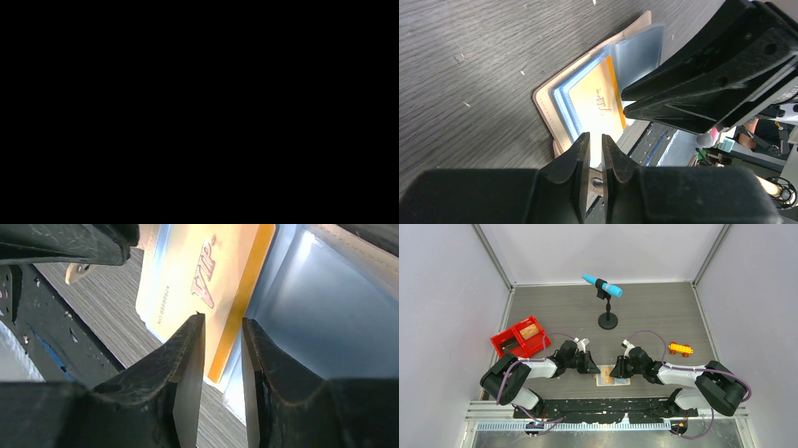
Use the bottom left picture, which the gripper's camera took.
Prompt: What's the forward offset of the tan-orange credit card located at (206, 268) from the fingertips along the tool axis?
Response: 2.4 cm

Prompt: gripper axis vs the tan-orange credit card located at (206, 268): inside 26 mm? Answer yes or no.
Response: yes

